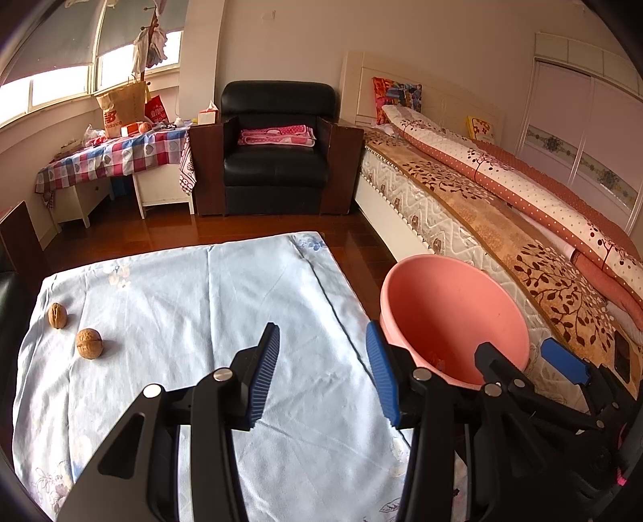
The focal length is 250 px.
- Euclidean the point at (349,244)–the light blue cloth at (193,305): 107 cm
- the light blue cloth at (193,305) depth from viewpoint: 27 cm
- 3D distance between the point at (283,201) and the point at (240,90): 89 cm
